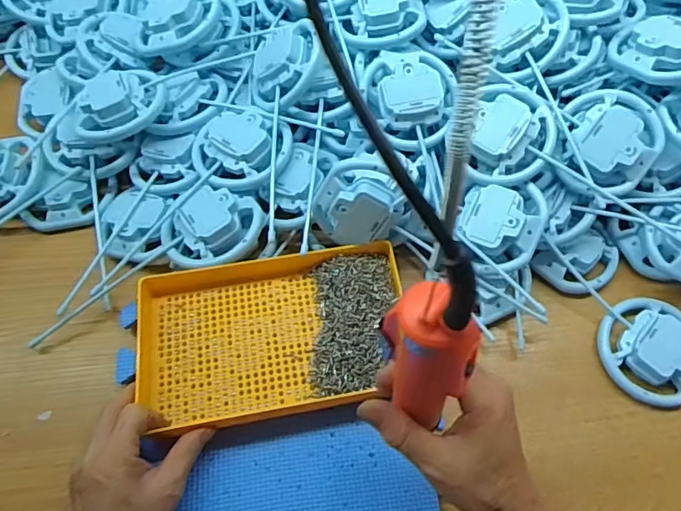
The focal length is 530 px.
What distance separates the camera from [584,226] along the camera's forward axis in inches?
20.54

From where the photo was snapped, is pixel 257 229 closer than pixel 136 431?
No

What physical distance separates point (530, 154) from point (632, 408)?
0.260 m

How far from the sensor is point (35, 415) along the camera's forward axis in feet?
1.626

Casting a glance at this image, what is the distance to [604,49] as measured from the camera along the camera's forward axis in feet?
1.782

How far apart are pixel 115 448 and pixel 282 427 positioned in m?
0.134

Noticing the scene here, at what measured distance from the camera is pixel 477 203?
50.0 centimetres

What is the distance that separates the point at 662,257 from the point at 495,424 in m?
0.326

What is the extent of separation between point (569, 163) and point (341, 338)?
284 millimetres

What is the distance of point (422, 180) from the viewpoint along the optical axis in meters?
0.532

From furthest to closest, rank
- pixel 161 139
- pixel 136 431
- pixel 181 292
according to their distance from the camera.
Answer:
1. pixel 161 139
2. pixel 181 292
3. pixel 136 431

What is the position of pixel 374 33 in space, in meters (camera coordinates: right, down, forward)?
(0.037, -0.239, 0.567)

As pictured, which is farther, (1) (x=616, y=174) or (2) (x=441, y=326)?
(1) (x=616, y=174)

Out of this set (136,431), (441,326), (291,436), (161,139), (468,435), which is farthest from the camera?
(161,139)

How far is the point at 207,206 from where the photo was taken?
0.528 metres

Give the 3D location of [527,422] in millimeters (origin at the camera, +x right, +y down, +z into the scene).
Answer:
(172, 153, 475)

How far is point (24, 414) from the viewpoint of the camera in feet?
1.630

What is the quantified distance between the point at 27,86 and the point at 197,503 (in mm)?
518

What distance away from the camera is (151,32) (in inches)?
23.31

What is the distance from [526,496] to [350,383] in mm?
193

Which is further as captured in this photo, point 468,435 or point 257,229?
point 257,229

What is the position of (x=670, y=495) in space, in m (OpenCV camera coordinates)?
(0.289, 0.211, 0.447)

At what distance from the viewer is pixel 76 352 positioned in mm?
528
